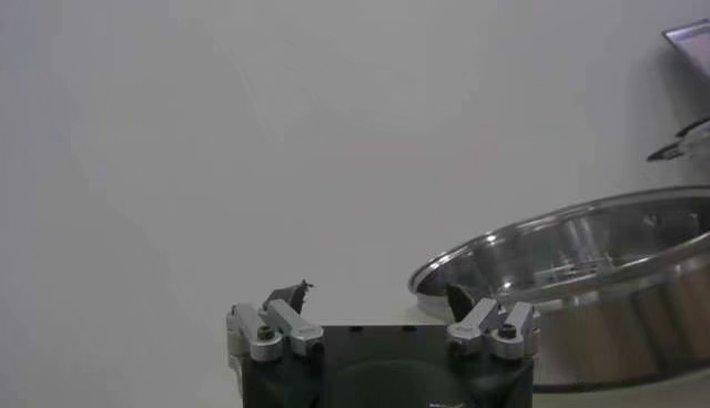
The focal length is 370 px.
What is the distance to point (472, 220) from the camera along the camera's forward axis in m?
0.724

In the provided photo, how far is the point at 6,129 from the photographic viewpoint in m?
0.571

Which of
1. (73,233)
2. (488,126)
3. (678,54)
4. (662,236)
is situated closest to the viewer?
(662,236)

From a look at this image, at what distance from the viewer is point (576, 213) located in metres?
0.453

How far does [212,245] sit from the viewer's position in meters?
0.634

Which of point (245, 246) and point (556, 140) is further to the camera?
point (556, 140)

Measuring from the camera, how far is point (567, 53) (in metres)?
0.834

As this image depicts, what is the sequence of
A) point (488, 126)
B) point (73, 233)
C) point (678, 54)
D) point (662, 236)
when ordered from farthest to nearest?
point (678, 54) > point (488, 126) > point (73, 233) > point (662, 236)

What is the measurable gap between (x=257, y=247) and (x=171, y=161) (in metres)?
0.209

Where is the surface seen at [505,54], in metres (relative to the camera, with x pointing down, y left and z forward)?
(-0.324, -0.320, 0.781)

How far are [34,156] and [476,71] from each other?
81.3 cm

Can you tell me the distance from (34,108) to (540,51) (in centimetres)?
97.6

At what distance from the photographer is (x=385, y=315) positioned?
2.241 ft

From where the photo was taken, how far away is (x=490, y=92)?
766 millimetres

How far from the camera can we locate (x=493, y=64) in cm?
77.1

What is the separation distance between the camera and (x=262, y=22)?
65.7 cm

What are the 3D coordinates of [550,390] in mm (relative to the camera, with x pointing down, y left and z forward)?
(121, -127, 236)

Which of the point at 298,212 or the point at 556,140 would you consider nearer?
the point at 298,212

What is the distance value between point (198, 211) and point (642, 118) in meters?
1.025

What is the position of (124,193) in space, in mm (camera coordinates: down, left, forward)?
(-20, 390, 608)

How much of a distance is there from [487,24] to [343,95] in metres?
0.362

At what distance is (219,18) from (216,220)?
35.6 centimetres

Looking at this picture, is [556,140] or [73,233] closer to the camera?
[73,233]
